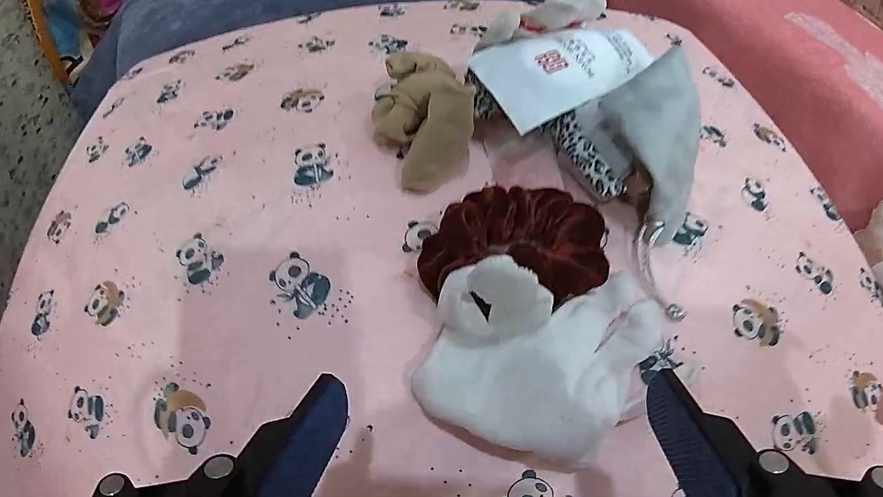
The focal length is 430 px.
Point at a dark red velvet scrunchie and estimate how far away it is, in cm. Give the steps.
Pixel: (552, 234)
Endpoints: (424, 240), (602, 251)
Apparent size = √((602 − 424)² + (251 − 240)²) = 178 px
Real size ≈ 8.3 cm
Distance = focal length × real size / apparent size = 430 × 8.3 / 178 = 20.1 cm
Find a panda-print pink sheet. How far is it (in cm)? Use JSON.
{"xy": [221, 250], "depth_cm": 20.1}
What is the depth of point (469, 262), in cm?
18.5
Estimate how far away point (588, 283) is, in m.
0.188
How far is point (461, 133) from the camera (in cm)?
21.7
